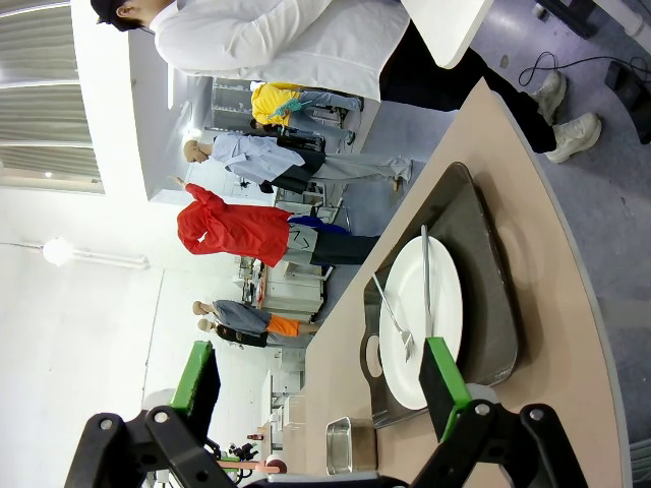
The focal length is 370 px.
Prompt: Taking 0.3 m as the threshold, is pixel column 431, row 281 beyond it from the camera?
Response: yes

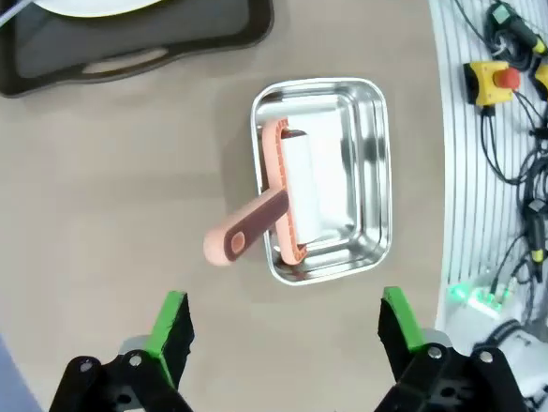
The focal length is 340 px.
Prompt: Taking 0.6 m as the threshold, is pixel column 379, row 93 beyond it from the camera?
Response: no

